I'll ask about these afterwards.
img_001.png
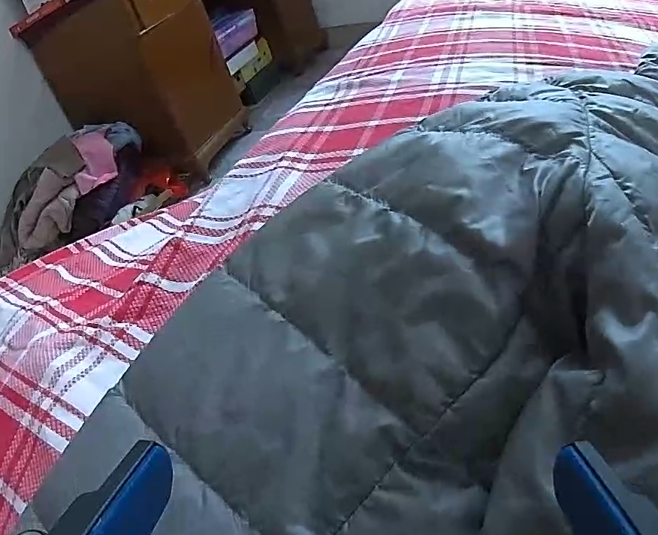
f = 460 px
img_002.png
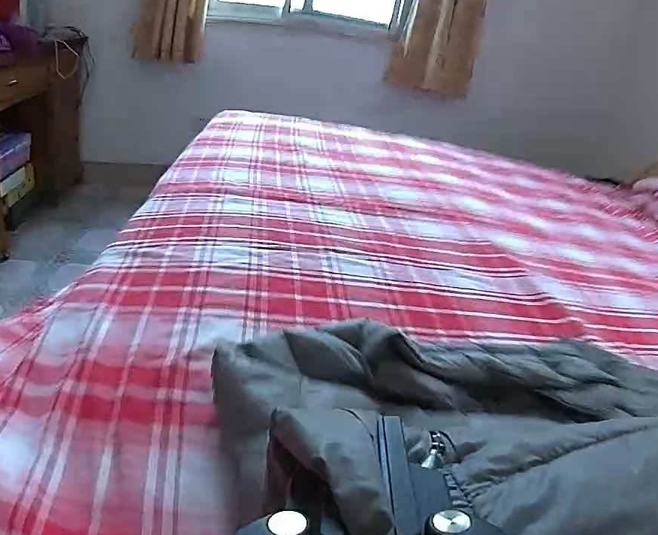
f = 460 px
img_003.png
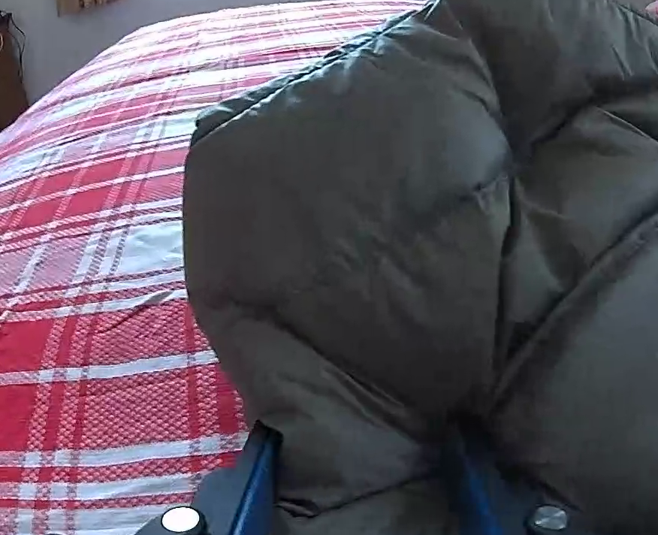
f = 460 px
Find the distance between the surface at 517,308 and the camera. It's about 3.9 inches away.
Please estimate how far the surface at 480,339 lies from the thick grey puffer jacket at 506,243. Roughly 0.9 inches in a straight line.
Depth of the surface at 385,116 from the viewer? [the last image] Maybe 4.1 inches.
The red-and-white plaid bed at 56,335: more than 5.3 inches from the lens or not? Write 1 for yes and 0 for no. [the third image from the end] 1
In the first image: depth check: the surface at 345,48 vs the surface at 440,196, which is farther Probably the surface at 345,48.
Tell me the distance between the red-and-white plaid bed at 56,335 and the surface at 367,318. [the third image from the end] It comes to 7.8 inches.
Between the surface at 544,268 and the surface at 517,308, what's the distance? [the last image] roughly 0.5 inches
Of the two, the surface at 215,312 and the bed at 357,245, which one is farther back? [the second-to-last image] The bed at 357,245, it's more distant.
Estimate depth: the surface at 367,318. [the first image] Close to 6.6 inches.
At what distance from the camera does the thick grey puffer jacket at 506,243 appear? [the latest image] The camera is 4.0 inches from the thick grey puffer jacket at 506,243.
